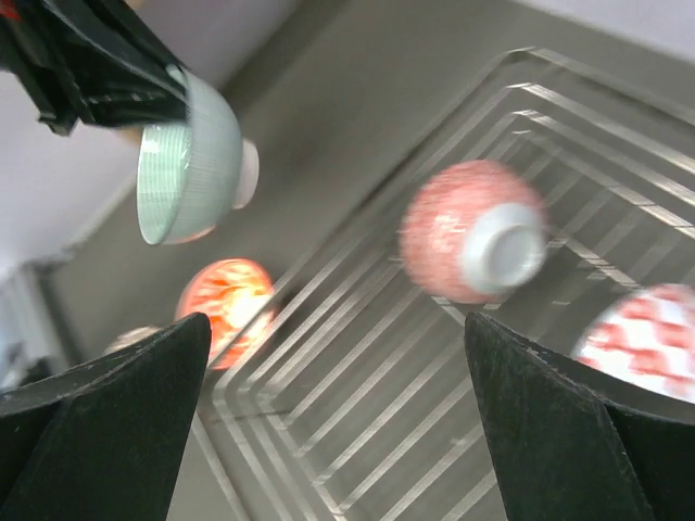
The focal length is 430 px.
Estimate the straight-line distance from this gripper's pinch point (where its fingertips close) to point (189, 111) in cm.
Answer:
15.1

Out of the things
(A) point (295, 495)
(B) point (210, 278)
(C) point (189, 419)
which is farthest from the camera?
(B) point (210, 278)

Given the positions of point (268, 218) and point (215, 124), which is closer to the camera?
point (215, 124)

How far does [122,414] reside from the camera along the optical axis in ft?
0.303

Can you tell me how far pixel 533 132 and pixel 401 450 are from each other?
331mm

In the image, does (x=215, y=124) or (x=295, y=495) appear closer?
(x=215, y=124)

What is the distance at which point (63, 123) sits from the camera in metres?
0.266

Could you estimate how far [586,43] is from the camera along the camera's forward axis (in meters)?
0.433

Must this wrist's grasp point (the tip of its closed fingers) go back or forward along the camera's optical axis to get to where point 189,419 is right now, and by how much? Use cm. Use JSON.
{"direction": "back", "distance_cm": 1.9}

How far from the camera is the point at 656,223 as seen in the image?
351 mm

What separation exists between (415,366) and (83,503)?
1.111 ft

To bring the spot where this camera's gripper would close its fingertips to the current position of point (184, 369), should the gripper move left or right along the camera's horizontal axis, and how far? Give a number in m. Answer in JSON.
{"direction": "left", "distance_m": 0.045}

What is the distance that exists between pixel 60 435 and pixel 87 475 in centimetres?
1.3

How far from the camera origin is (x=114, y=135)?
69.0 cm

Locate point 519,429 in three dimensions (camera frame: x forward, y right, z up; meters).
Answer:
(0.102, 0.042, -0.040)

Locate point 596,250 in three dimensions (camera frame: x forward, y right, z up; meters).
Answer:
(0.363, 0.215, 0.012)

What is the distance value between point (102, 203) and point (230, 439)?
45.5 centimetres

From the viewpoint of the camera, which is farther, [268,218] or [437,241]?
[268,218]

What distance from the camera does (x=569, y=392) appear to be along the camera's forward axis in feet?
0.263

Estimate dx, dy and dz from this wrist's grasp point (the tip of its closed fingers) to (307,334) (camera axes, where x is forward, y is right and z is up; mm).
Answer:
(301, -38, -55)

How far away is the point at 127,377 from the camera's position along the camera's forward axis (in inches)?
3.73

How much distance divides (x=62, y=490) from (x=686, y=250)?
418 mm

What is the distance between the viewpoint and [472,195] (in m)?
0.295

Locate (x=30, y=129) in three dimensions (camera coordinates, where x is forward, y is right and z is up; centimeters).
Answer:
(61.5, -46.3, 19.7)

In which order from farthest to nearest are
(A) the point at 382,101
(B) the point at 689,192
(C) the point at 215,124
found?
(A) the point at 382,101 → (B) the point at 689,192 → (C) the point at 215,124

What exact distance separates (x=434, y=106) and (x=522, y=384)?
44.0 centimetres

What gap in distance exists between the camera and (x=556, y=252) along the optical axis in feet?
1.235
